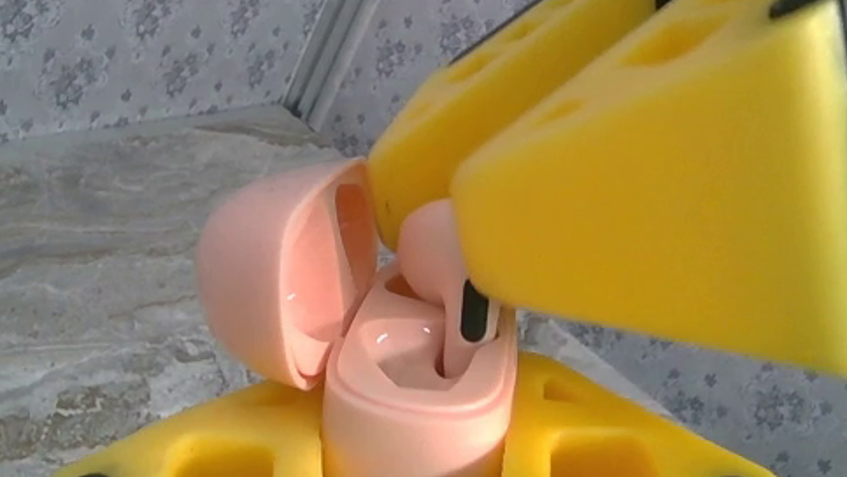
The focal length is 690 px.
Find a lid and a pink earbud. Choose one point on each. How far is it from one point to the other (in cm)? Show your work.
Lid: pixel (288, 249), depth ≈ 7.3 cm
Pink earbud: pixel (432, 263), depth ≈ 8.2 cm
Offset in the image plane ≈ 1.6 cm
Depth offset = 8.2 - 7.3 = 0.9 cm
Straight-line distance = √(offset in the image plane² + depth offset²) = √(1.6² + 0.9²) = 1.8 cm
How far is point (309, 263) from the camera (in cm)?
7.8
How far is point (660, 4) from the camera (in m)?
0.116
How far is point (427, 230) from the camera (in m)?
0.083
